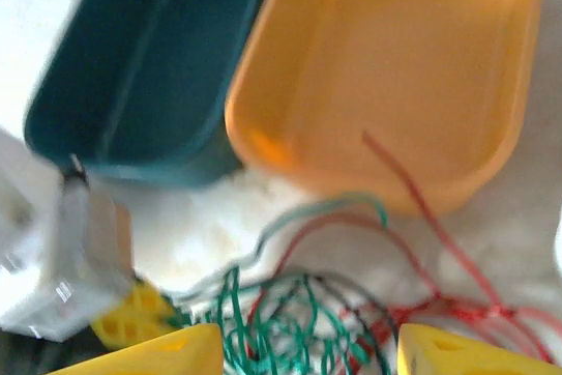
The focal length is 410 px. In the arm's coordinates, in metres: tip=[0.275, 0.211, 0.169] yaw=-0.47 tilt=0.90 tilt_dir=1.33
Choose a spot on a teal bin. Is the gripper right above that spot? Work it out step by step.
Teal bin: at (129, 97)
Where the gripper would land: (385, 361)
Gap right in the picture ≈ -0.207 m
Gap up in the picture ≈ 0.218 m
Picture right, in the arm's axes = (cos(yaw), sin(yaw)) = (cos(-0.47), sin(-0.47)) = (0.892, -0.453)
Picture up, in the arm's axes = (-sin(yaw), cos(yaw)) = (0.453, 0.892)
Move = gap right * picture right + gap up * picture up = -0.207 * (0.892, -0.453) + 0.218 * (0.453, 0.892) = (-0.086, 0.288) m
Goal = tip + move = (0.275, 0.211) + (-0.086, 0.288) = (0.189, 0.499) m
Length of the move = sqrt((-0.086)^2 + 0.288^2) = 0.301 m
Lined up (within 0.02 m)? 0.301 >= 0.02, so no
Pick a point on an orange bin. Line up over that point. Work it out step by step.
Orange bin: at (396, 38)
Where the gripper would land: (385, 361)
Gap right in the picture ≈ 0.027 m
Gap up in the picture ≈ 0.225 m
Picture right, in the arm's axes = (cos(yaw), sin(yaw)) = (cos(-0.47), sin(-0.47)) = (0.892, -0.453)
Picture up, in the arm's axes = (-sin(yaw), cos(yaw)) = (0.453, 0.892)
Move = gap right * picture right + gap up * picture up = 0.027 * (0.892, -0.453) + 0.225 * (0.453, 0.892) = (0.126, 0.188) m
Goal = tip + move = (0.275, 0.211) + (0.126, 0.188) = (0.401, 0.399) m
Length of the move = sqrt(0.126^2 + 0.188^2) = 0.226 m
Lined up to begin with (within 0.02 m)? 0.226 >= 0.02, so no
